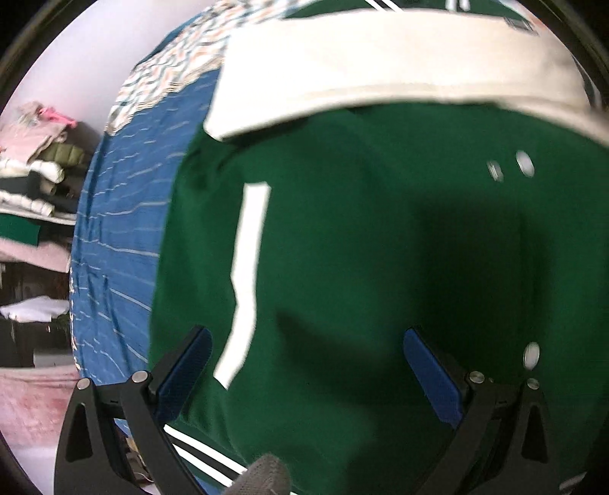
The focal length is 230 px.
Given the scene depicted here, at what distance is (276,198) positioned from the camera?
15.1 cm

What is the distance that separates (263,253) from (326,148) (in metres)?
0.081

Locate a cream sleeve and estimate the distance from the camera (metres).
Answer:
(381, 65), 0.137 metres

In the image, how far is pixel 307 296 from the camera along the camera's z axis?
132mm

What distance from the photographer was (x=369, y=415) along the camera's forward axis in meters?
0.103

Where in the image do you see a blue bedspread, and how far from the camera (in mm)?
[122, 236], 287 mm

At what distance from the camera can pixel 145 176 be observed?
0.283 meters

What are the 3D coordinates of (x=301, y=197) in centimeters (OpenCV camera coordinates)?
(-0.2, -3.8, 14.4)

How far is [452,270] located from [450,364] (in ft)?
0.180

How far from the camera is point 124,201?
30.7cm

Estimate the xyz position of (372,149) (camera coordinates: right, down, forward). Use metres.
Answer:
(0.042, -0.066, 0.129)

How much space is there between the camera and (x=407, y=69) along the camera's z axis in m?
0.129

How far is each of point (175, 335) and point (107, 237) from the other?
321mm

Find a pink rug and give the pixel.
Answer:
[31, 404]

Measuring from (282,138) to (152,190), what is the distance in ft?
0.709

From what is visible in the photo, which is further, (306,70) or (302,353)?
(306,70)

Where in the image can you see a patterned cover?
(171,65)

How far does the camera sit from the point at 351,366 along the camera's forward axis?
0.378ft

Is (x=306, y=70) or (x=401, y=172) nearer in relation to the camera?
(x=401, y=172)

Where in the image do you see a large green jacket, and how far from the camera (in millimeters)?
[362, 248], 125 millimeters

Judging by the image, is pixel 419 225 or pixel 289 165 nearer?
pixel 419 225

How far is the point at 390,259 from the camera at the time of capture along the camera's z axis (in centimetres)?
11.8
